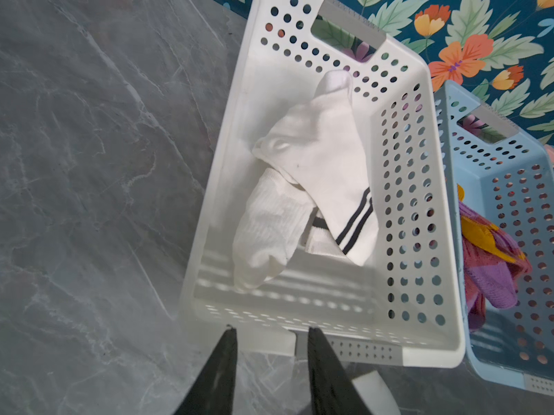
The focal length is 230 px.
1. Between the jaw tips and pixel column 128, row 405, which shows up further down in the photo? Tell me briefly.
Pixel column 128, row 405 is further down in the photo.
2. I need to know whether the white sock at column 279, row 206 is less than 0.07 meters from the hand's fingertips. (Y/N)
N
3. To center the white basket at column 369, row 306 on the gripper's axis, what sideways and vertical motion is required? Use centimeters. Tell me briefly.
It's 9.9 centimeters to the right and 11.0 centimeters down.
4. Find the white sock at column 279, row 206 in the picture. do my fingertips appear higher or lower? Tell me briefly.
The fingertips are lower in the picture.
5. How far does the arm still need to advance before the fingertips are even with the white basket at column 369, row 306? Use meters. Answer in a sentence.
Along the gripper's pointing direction, the white basket at column 369, row 306 lies ahead of the fingertips by 0.114 meters.
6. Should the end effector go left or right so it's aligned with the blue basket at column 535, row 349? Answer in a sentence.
For alignment with the blue basket at column 535, row 349, the direction of travel is right.
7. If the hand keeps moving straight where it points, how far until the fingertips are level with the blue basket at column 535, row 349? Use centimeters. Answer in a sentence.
The blue basket at column 535, row 349 lies ahead of the gripper tips, along the gripper axis, by 11.6 centimeters.
